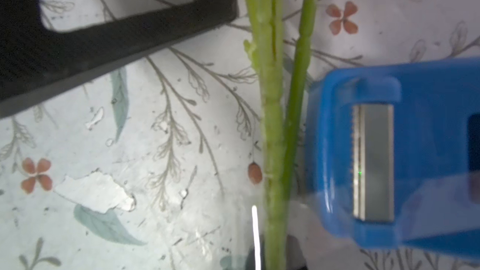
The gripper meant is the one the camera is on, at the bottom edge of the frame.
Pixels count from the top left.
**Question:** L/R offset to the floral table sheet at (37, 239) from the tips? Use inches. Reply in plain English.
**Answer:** The lateral offset of the floral table sheet at (37, 239) from the gripper fingertips is 3.9 inches to the left.

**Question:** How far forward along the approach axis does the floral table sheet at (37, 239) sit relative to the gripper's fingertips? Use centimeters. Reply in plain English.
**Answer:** Looking down the gripper's axis, the fingertips are behind the floral table sheet at (37, 239) by 0.6 centimeters.

